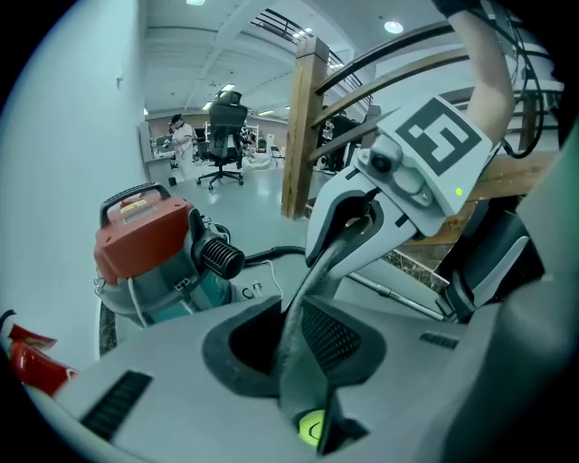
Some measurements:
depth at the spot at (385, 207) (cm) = 11
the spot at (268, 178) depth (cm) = 218
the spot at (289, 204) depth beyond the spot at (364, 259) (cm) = 92
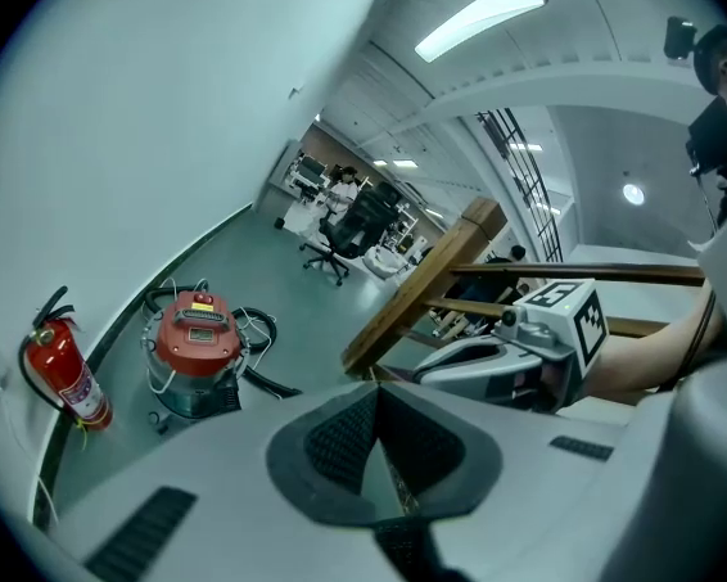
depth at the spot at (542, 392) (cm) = 12
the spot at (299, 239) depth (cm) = 247
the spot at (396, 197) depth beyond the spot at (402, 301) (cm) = 66
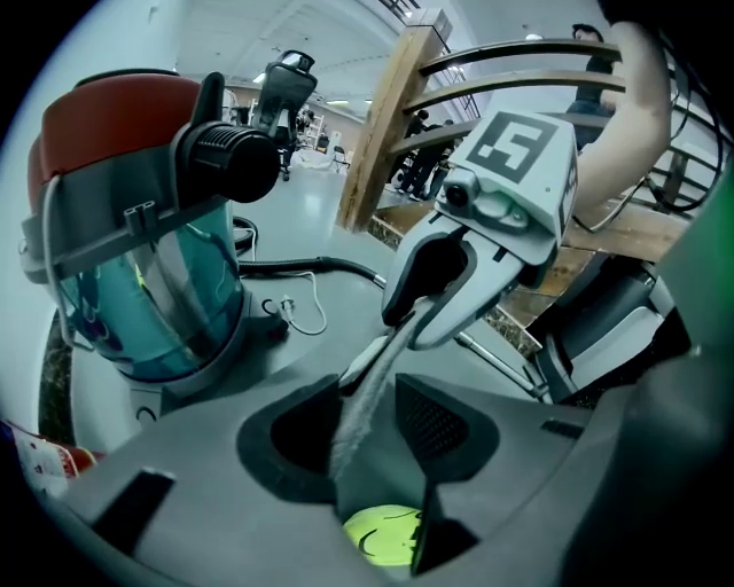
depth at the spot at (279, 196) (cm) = 106
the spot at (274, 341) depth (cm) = 38
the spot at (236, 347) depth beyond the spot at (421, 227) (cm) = 11
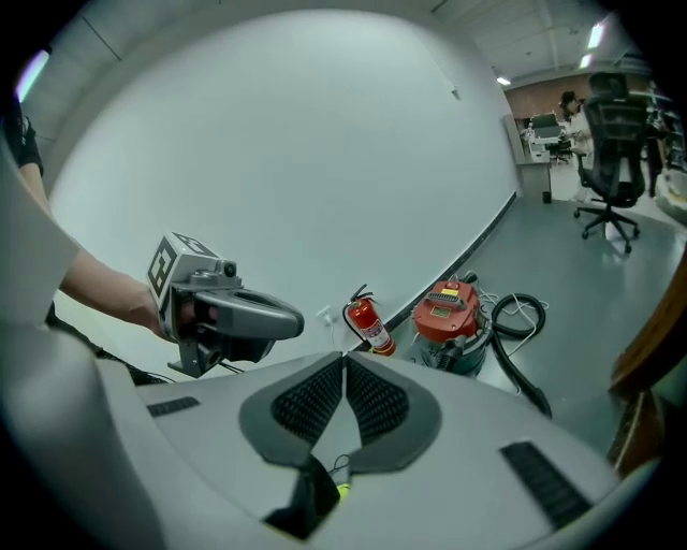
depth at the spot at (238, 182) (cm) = 53
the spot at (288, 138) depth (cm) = 54
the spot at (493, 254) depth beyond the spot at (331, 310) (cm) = 20
